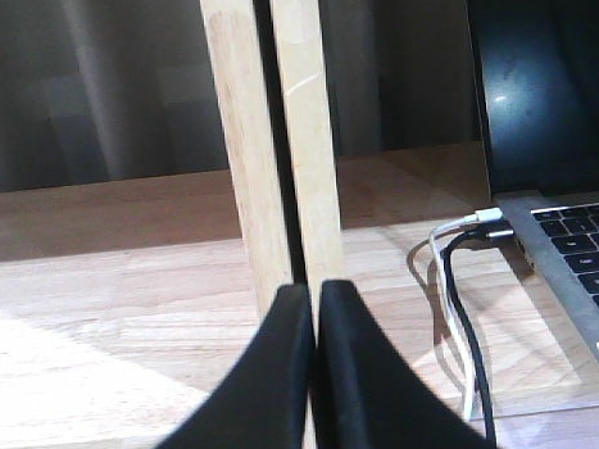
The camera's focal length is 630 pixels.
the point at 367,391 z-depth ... 3.2 in.
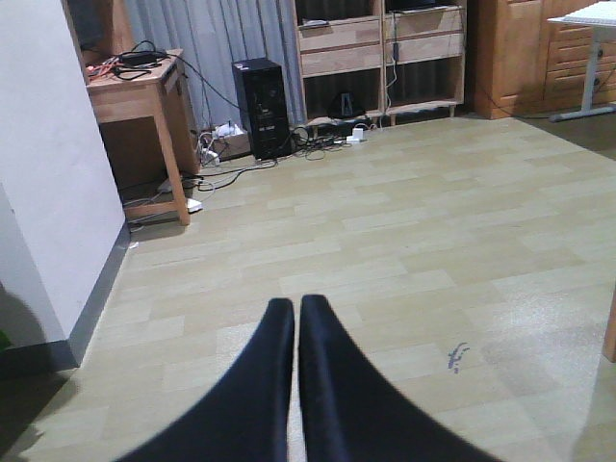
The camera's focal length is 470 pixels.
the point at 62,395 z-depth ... 54.4 in.
